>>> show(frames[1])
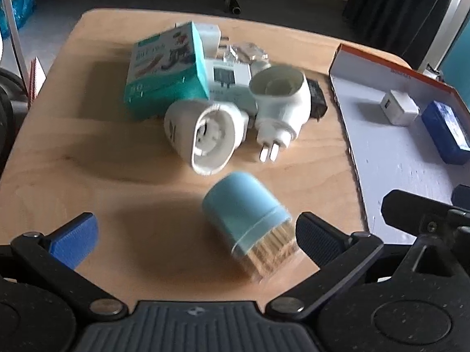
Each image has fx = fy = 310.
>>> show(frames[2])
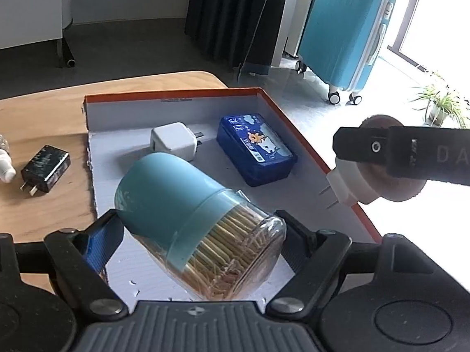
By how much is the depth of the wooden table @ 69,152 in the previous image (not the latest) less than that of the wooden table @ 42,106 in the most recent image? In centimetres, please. 13.2 centimetres
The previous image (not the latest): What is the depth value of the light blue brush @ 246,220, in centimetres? 17.0 centimetres
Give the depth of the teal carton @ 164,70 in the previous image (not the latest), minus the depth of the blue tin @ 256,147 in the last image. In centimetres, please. -6.4 centimetres
